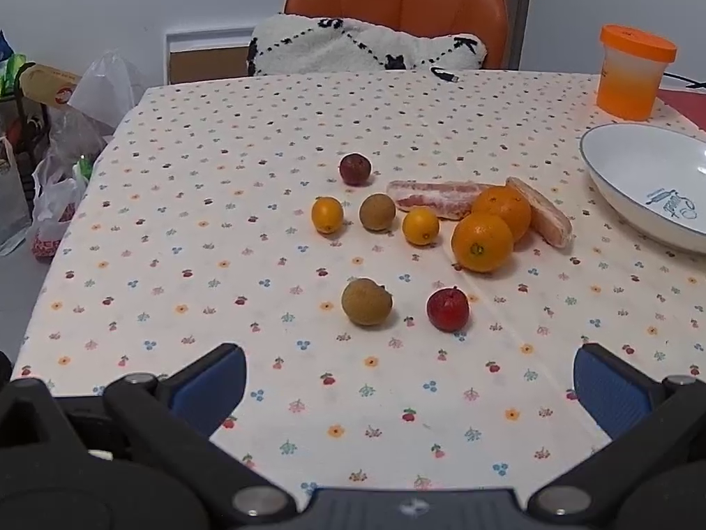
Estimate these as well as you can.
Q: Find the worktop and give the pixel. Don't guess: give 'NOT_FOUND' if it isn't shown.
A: [195, 123]
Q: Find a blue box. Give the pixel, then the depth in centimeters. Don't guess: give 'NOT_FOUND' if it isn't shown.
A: NOT_FOUND
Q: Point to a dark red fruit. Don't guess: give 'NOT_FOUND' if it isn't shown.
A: [356, 168]
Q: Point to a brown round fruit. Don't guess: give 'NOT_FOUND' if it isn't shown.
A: [378, 211]
